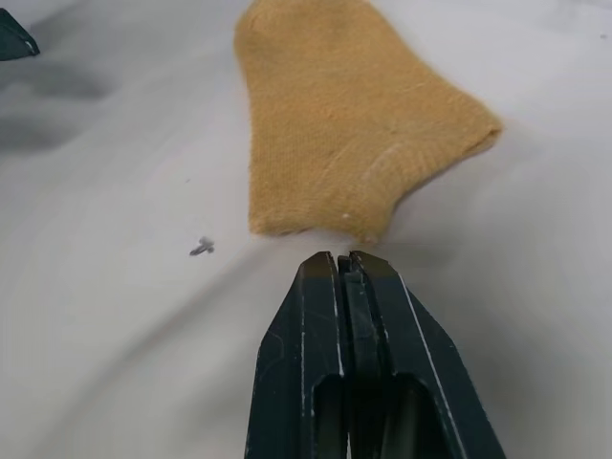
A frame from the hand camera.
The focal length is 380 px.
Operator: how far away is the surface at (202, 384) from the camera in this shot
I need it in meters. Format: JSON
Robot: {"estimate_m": 0.103}
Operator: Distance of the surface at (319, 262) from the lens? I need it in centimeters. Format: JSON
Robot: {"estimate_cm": 8.3}
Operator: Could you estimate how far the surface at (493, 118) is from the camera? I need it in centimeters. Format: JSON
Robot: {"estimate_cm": 13.2}
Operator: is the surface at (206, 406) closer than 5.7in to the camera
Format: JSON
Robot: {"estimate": true}
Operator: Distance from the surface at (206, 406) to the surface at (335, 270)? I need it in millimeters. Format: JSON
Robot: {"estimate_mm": 55}
